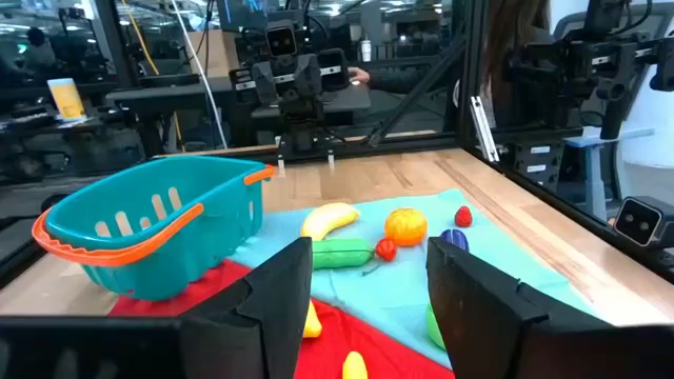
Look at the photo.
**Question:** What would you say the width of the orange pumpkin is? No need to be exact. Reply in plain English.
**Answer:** Something like 5 cm.

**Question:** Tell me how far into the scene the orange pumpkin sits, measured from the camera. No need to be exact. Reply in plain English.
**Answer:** The camera is 41 cm from the orange pumpkin.

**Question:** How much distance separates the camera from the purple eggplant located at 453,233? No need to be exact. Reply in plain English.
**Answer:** The camera is 37 cm from the purple eggplant located at 453,233.

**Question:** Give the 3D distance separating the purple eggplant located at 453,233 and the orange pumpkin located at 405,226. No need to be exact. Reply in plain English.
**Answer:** 6 cm

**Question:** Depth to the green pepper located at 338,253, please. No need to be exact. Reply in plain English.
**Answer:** It's roughly 37 cm from the lens.

